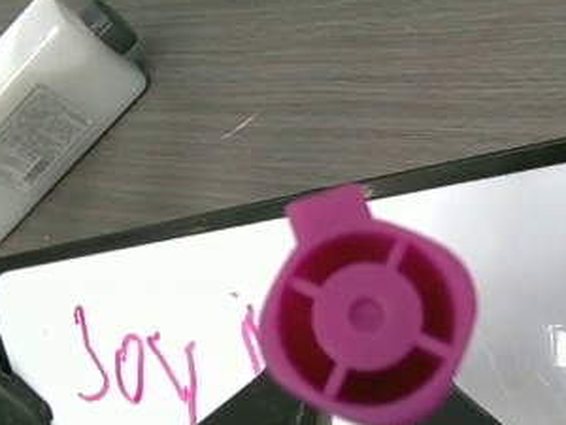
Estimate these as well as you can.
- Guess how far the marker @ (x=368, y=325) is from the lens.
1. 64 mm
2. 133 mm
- 1
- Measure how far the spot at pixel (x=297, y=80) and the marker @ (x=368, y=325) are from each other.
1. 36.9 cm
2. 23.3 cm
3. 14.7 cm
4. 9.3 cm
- 1
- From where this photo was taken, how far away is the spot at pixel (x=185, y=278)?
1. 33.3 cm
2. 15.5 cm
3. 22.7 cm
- 3
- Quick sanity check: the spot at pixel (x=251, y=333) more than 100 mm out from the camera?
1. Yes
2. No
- 1
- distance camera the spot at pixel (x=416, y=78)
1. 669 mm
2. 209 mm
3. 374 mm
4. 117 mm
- 3
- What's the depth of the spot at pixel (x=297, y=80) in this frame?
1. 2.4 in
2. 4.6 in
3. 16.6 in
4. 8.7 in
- 3
